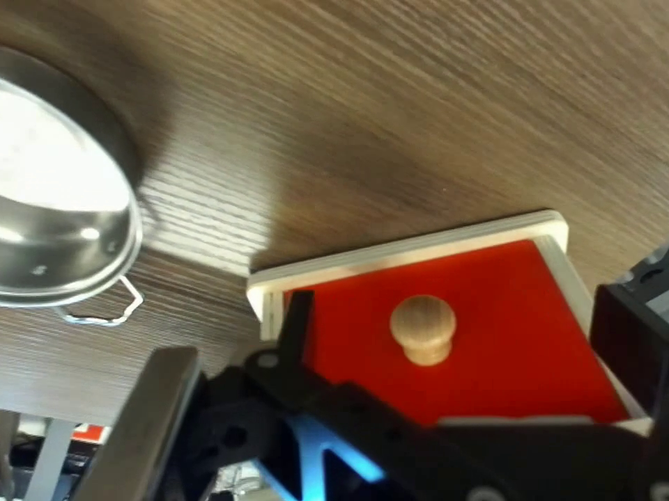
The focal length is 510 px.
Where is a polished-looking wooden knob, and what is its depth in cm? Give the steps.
Pixel: (421, 321)
Endpoints: (406, 299), (446, 357)
Apparent span = √((446 − 406)² + (357 − 299)²) = 70 px
Real span ≈ 2.6 cm
Distance from the camera = focal length × real span ÷ apparent span = 510 × 2.6 ÷ 70 = 18.9 cm
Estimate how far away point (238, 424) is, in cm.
11.3
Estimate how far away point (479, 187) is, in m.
0.222
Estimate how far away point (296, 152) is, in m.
0.202
